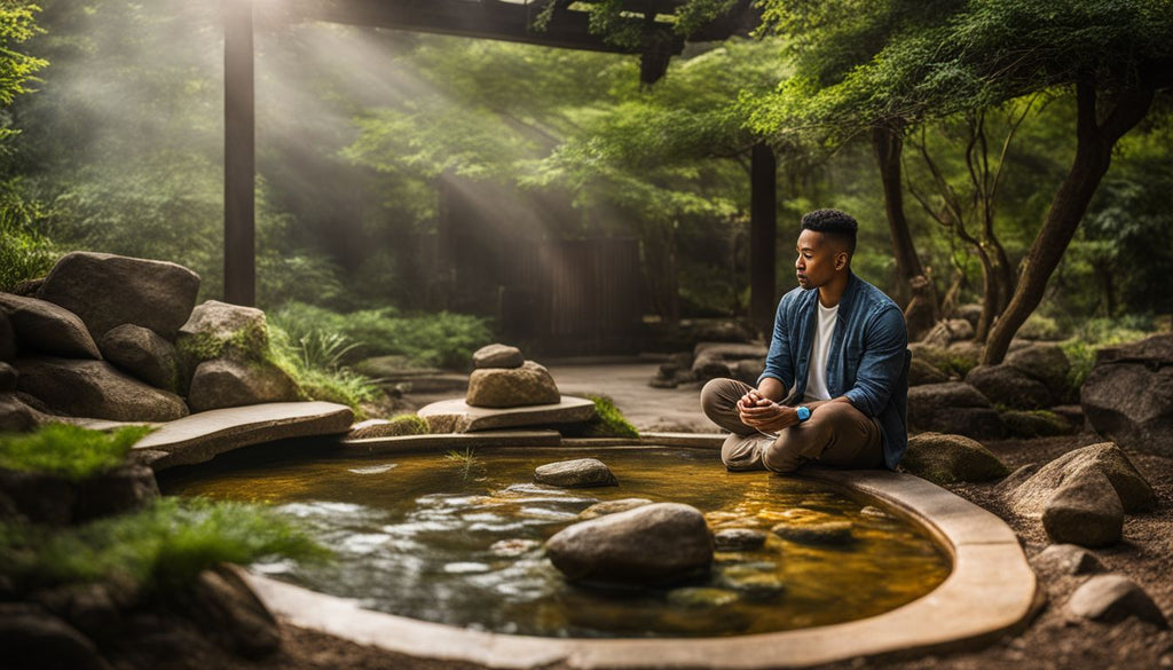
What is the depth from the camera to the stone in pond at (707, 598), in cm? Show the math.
Edge pixels: (666, 597), (739, 597)
Actual size parallel to the image plane ≈ 26.2 cm
Size in the image = 739 - 666 = 73 px
Focal length ≈ 880 px
Distance = focal length × actual size / size in the image = 880 × 26.2 / 73 = 315.8 cm
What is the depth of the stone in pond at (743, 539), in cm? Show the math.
Edge pixels: (712, 539), (767, 539)
Actual size parallel to the image plane ≈ 23.7 cm
Size in the image = 767 - 712 = 55 px
Distance = focal length × actual size / size in the image = 880 × 23.7 / 55 = 379.2 cm
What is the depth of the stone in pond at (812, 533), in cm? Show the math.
Edge pixels: (772, 532), (853, 532)
Actual size parallel to the image plane ≈ 36.5 cm
Size in the image = 853 - 772 = 81 px
Distance = focal length × actual size / size in the image = 880 × 36.5 / 81 = 396.5 cm
